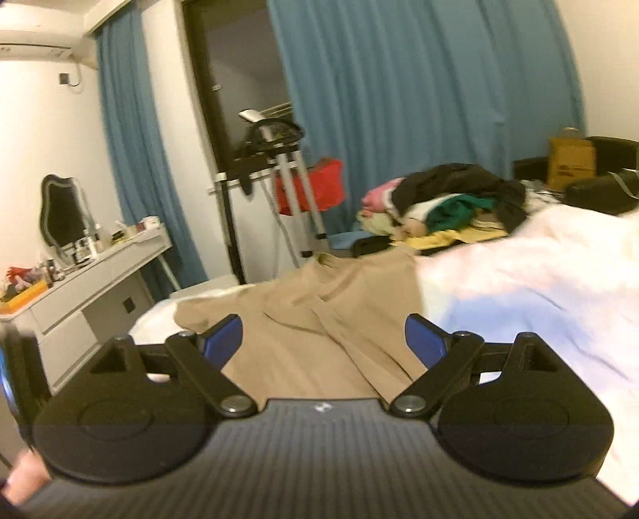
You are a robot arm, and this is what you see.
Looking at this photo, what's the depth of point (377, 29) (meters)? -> 1.186 meters.
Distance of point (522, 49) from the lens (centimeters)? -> 106.6 centimeters.
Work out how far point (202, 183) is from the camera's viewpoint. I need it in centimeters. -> 171.7 centimeters.
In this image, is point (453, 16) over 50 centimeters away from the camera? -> Yep.
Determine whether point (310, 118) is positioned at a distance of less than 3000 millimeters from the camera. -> Yep.
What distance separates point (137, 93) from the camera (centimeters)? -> 143.5 centimeters.
